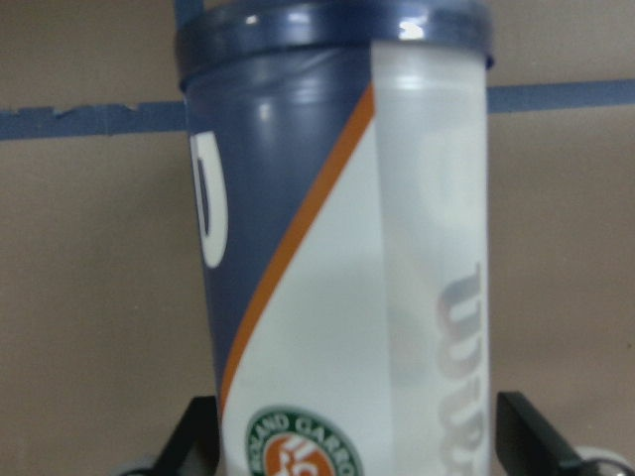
**Question:** How far would the fingers have to move in a straight line to touch the can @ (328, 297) (centimetres)? Roughly is fine. Say it as you would aloud.
**Answer:** Eight centimetres

